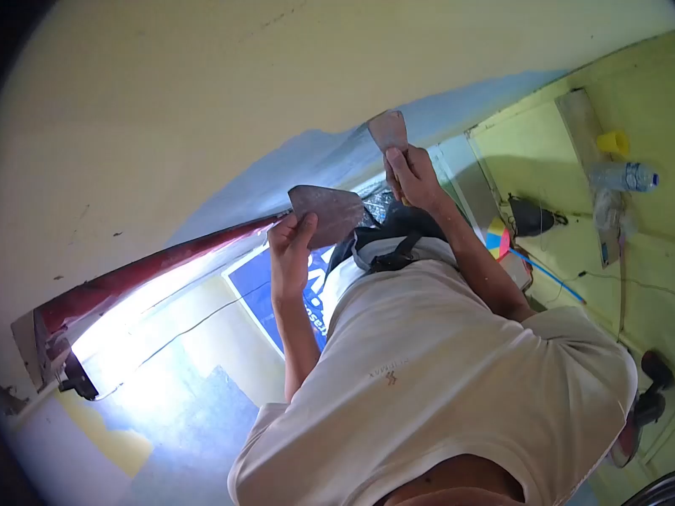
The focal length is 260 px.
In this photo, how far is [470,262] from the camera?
0.38 meters

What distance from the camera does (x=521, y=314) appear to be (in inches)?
13.85

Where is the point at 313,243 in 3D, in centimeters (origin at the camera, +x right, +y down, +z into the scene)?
(-3.7, -1.4, 39.4)

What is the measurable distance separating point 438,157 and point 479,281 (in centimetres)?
176.0

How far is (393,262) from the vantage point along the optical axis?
431mm

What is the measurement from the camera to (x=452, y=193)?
186.9cm

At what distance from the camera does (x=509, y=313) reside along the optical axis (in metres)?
0.36

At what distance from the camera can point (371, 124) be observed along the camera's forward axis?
30.4 cm

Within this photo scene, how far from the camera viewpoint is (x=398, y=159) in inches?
13.43

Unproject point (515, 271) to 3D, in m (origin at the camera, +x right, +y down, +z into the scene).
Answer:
(1.406, 0.152, 1.703)

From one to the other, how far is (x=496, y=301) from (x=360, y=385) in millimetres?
291

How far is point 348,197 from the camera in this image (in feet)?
1.22

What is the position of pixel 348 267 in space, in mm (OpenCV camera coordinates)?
(22, 29, 525)

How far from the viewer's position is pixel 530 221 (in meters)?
1.26

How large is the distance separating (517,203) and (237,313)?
7.771 ft
